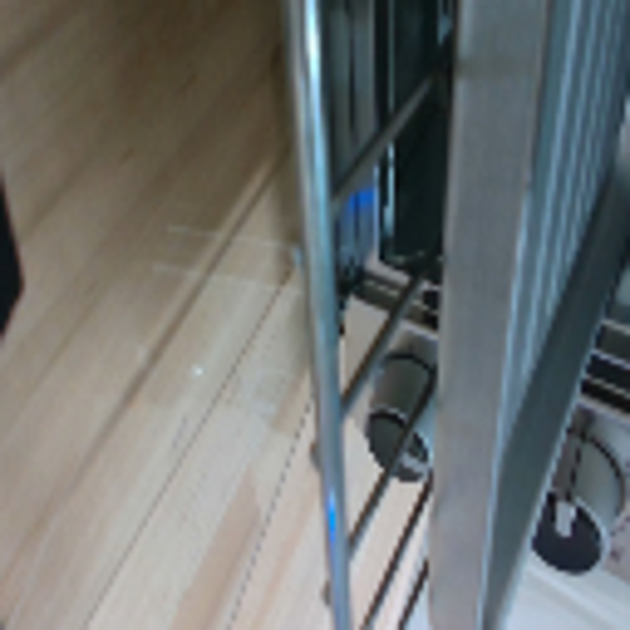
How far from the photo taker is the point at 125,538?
17.9cm

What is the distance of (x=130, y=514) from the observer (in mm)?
178

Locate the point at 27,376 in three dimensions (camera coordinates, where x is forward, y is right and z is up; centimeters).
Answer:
(13.3, -6.3, -1.0)

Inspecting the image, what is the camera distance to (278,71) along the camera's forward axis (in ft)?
0.669

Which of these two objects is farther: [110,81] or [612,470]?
[612,470]

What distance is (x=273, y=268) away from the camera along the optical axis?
22.8 cm

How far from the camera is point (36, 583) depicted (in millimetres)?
149

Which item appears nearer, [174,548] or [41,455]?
[41,455]

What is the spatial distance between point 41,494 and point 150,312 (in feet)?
0.144

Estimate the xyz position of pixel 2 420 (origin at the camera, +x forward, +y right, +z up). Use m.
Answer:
(0.130, -0.066, -0.017)

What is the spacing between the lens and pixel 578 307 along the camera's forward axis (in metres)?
0.204

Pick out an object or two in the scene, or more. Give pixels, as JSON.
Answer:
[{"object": "grey bar", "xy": [317, 297]}]

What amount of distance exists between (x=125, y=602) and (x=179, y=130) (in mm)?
106

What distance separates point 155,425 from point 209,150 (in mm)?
63

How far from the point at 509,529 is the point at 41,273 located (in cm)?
12.6

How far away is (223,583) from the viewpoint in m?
0.246

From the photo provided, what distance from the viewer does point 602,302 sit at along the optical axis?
207 mm

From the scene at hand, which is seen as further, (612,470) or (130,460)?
(612,470)
